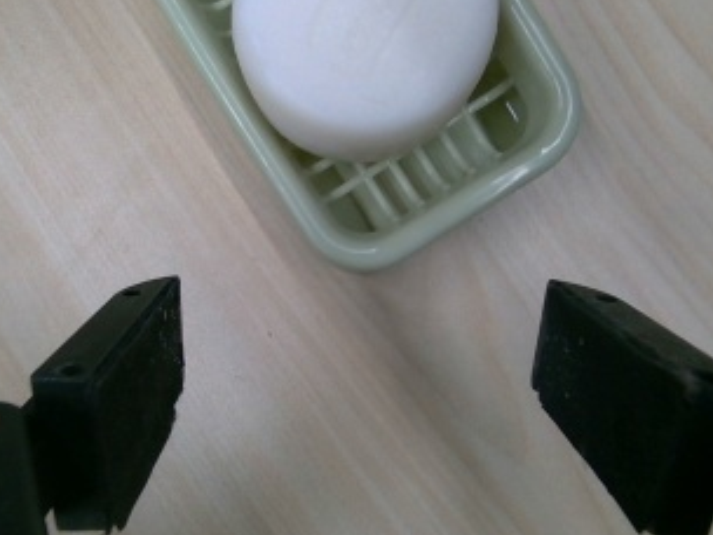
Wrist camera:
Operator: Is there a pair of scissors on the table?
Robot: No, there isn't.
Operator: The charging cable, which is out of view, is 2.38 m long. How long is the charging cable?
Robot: 2.38 m
Operator: Which is closer: the round white soap bar at <364, 59>, the surface at <259, 364>?
Robot: The round white soap bar at <364, 59>
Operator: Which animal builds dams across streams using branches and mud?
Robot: The beaver
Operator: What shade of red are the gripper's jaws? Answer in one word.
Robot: Black
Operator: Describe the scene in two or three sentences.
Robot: A smooth, rounded white object that looks like a bar of soap sits in a pale green slotted dish on a light wood-grain surface. The two black jaws of a gripper reach in from the lower left and lower right, with nothing held between them.
Operator: Of the surface at <603, 200> and the pale green slotted soap dish at <470, 188>, which sits deeper in the scene?
Robot: The surface at <603, 200>
